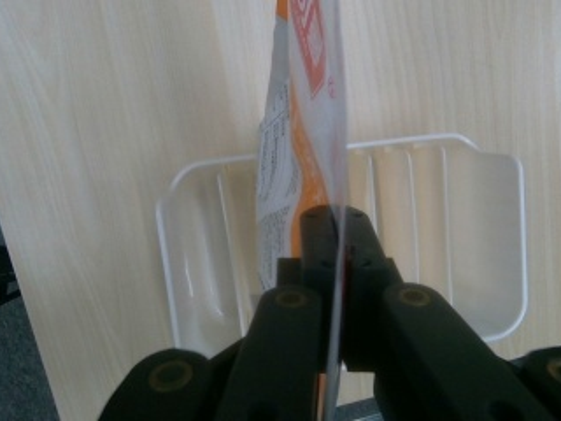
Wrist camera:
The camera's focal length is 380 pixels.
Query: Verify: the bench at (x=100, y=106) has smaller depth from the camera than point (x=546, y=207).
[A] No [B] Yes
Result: B
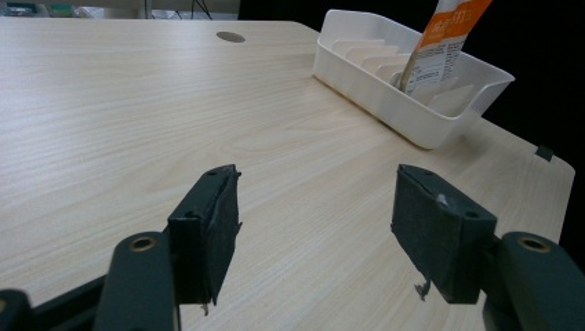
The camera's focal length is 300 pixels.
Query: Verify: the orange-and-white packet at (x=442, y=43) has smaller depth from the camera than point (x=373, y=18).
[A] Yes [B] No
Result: A
